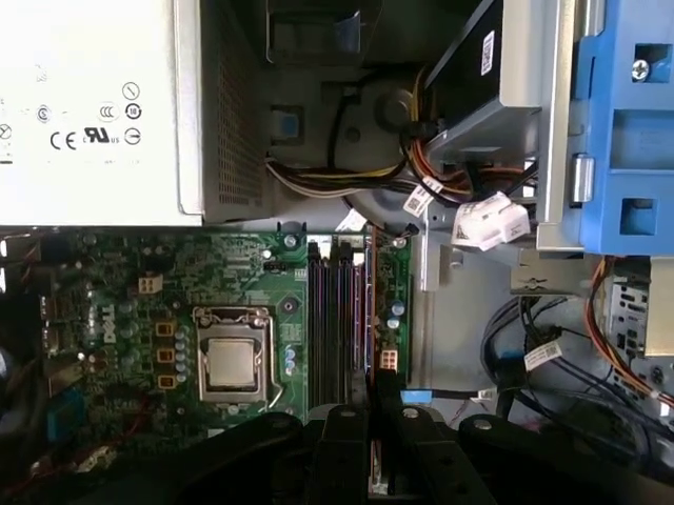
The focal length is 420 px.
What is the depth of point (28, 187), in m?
0.129
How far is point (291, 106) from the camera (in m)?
0.274
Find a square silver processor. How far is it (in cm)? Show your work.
Position in the image: (230, 365)
Endpoints: (206, 363), (254, 363)
Size in the image = 254 - 206 = 48 px
Physical size: about 3.2 cm
Distance from the camera = focal length * physical size / size in the image = 420 * 3.2 / 48 = 28.0 cm
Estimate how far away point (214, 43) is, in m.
0.139
